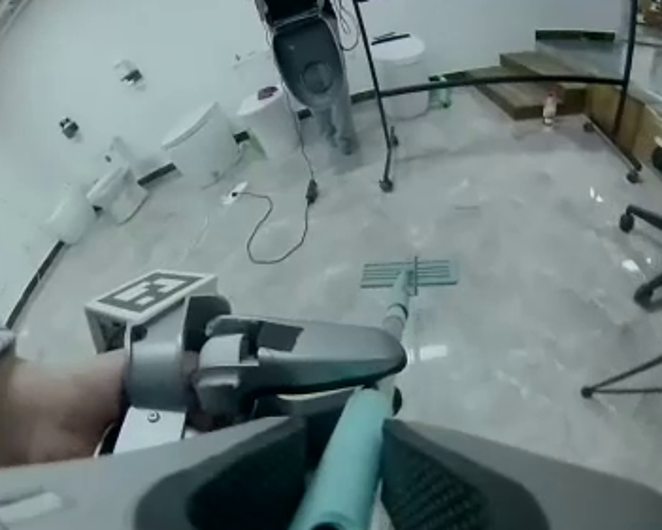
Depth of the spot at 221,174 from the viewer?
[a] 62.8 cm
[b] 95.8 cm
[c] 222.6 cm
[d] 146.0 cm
c

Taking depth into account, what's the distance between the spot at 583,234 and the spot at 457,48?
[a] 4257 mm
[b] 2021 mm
b

